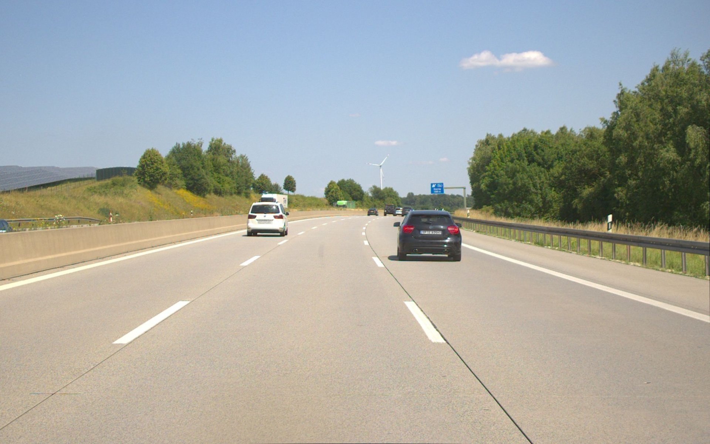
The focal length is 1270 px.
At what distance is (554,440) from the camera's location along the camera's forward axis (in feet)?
26.9

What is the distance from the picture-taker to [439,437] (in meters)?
8.37

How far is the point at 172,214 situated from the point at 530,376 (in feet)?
135

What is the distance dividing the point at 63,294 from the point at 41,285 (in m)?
2.13

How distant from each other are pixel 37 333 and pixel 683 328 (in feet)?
26.1

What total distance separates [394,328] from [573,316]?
3.14m

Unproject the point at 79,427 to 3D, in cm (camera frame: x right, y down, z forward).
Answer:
(-184, 140, 855)

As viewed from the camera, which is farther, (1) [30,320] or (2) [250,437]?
(1) [30,320]

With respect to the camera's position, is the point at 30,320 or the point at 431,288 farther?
the point at 431,288

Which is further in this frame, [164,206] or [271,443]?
[164,206]

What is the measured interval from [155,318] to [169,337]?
2305 mm

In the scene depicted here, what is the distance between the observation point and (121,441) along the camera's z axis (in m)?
8.06

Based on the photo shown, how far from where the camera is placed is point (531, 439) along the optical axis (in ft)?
27.1

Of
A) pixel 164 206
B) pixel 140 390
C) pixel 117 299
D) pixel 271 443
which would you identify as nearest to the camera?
pixel 271 443

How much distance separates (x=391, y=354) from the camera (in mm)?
12830

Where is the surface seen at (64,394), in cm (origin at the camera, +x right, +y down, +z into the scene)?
(-225, 138, 992)

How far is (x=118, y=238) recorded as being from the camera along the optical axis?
120 ft

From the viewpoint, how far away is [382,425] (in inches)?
347

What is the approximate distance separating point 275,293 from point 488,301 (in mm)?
3698

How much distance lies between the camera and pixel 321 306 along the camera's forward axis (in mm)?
18661

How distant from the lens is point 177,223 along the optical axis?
4925 cm

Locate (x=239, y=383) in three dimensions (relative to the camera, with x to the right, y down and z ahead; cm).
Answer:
(-95, 138, 1061)

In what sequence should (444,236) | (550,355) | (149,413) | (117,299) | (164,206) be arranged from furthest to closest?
(164,206)
(444,236)
(117,299)
(550,355)
(149,413)
